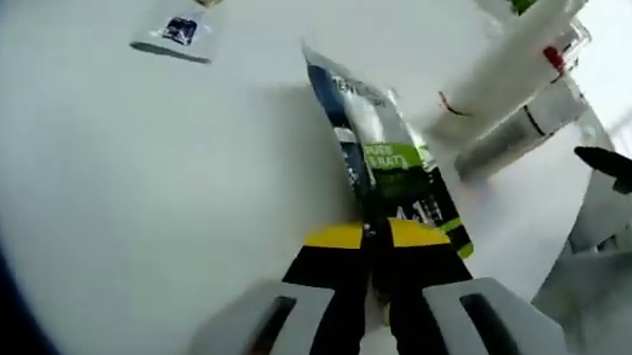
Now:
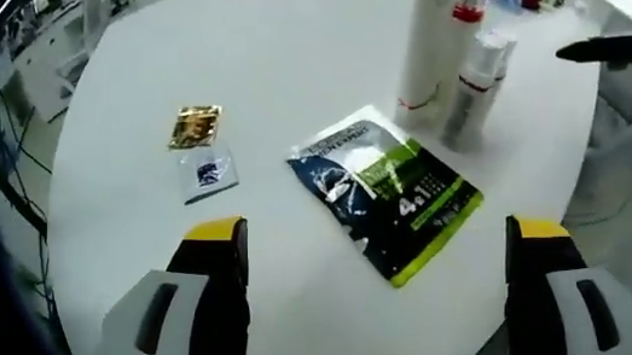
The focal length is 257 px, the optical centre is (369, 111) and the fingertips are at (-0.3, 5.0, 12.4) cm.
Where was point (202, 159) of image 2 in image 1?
[187, 13]
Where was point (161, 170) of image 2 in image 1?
[138, 0]
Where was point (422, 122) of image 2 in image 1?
[441, 135]
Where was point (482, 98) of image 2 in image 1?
[530, 142]
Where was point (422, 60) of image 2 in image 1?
[492, 72]
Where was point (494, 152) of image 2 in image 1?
[495, 208]
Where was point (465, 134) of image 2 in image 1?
[483, 171]
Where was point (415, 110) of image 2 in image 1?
[453, 115]
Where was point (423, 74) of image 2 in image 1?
[483, 86]
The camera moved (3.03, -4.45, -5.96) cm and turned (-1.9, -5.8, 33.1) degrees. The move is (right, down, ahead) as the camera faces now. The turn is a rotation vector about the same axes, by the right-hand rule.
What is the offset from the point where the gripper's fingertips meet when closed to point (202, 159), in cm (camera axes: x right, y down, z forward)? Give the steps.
Same point in image 1: (187, 13)
Lens distortion: too large to triangulate
Estimated depth: about 21.8 cm
Right of the camera: about -17.1 cm
Down from the camera: about 4.9 cm
From the fingertips = (right, down, depth) - fingertips = (-17.1, 4.9, 21.8) - (-0.3, 5.0, 12.4) = (-16.8, -0.1, 9.4) cm
Would the fingertips close on that exact spot? no
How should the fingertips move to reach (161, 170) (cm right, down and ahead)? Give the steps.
Same point in image 1: (138, 0)
Lens distortion: too large to triangulate
Estimated depth: about 19.8 cm
Right of the camera: about -22.0 cm
Down from the camera: about 6.2 cm
From the fingertips = (right, down, depth) - fingertips = (-22.0, 6.2, 19.8) - (-0.3, 5.0, 12.4) = (-21.7, 1.2, 7.4) cm
Would the fingertips close on that exact spot? no
